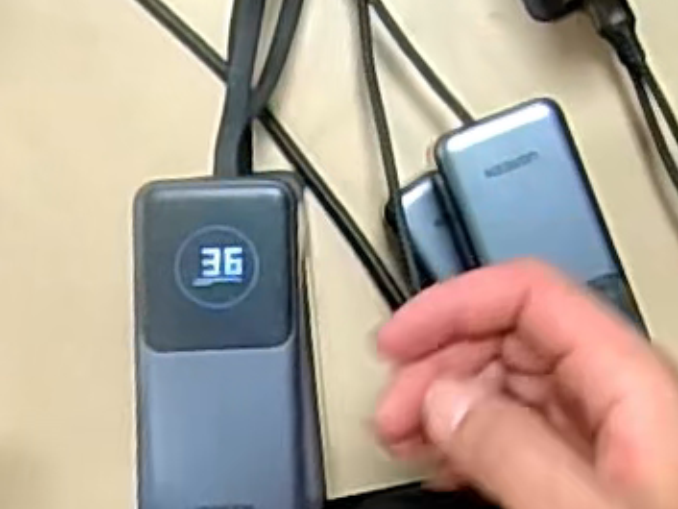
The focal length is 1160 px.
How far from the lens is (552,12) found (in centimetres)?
54.0

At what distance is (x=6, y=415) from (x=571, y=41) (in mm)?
311

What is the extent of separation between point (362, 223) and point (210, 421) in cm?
15.9

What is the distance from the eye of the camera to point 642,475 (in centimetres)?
28.7

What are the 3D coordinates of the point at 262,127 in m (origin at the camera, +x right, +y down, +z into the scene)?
(-0.035, -0.058, 0.539)

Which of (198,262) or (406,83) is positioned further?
(406,83)

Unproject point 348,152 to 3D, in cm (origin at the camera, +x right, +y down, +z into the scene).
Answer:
(0.5, -4.8, 54.4)

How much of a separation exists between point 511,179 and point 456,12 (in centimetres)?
13.1

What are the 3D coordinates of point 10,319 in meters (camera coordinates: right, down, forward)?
(-0.146, 0.028, 0.551)

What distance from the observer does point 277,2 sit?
0.511m

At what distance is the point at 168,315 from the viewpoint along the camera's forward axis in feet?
1.301

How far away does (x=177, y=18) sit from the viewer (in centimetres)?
53.6

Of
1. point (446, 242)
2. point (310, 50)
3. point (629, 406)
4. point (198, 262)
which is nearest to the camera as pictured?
point (629, 406)

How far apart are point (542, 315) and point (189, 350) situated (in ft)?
0.447

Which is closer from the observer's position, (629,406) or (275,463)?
(629,406)

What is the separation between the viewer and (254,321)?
0.398 metres

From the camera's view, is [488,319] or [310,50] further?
[310,50]

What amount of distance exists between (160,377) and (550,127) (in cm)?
17.2

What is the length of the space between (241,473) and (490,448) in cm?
14.0

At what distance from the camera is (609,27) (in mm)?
512

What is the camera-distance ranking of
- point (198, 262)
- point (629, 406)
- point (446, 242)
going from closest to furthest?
point (629, 406) → point (198, 262) → point (446, 242)

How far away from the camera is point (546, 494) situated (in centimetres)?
27.6

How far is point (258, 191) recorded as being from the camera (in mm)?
402
